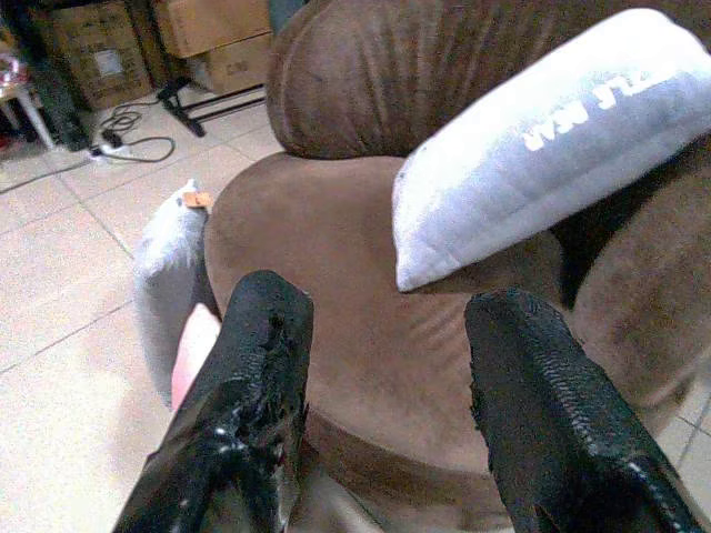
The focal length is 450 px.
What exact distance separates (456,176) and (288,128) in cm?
44.6

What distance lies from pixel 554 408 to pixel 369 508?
82.0 centimetres

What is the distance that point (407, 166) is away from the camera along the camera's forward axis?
2.195 feet

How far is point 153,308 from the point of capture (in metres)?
0.743

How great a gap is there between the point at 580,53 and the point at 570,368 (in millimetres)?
541

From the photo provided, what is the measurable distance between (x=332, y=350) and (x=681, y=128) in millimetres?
428

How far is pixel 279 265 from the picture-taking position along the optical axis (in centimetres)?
64.9

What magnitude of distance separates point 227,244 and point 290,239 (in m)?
0.107

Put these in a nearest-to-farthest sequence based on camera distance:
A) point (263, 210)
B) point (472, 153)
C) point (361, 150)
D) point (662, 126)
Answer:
point (662, 126) → point (472, 153) → point (263, 210) → point (361, 150)

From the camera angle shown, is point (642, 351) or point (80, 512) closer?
point (642, 351)

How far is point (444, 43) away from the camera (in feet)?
2.601

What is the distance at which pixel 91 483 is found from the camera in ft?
2.720

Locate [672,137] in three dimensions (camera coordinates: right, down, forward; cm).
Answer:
(30.5, -12.3, 43.5)

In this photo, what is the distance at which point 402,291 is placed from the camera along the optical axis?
1.965 ft

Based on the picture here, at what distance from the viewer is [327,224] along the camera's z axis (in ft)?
2.302

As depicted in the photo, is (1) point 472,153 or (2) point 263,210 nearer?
(1) point 472,153

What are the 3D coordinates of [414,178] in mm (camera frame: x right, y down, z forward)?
(80, -118, 618)

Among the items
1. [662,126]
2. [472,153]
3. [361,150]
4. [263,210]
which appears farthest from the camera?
[361,150]

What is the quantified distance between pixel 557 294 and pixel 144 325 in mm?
688

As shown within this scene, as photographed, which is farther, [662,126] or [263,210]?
[263,210]

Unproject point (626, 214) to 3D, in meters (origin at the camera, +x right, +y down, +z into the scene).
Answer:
(0.304, -0.056, 0.508)

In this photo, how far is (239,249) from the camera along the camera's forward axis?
2.269 feet

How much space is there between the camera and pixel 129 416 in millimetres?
924
